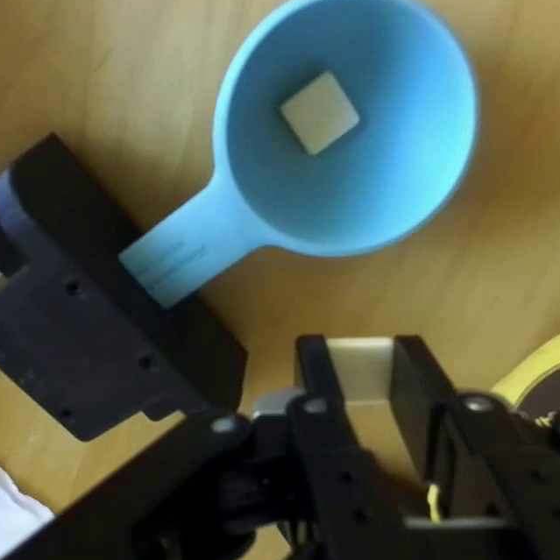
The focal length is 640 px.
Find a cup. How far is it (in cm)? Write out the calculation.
Position in the image: (335, 202)
Edges: (215, 110), (418, 226)
Size in the image = sqrt((418 - 215)^2 + (226 - 110)^2) = 234 px
Actual size ≈ 6.5 cm
Distance from the camera = focal length * actual size / size in the image = 640 * 6.5 / 234 = 17.8 cm
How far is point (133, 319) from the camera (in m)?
0.182
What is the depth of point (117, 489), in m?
0.102
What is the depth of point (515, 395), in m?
0.222
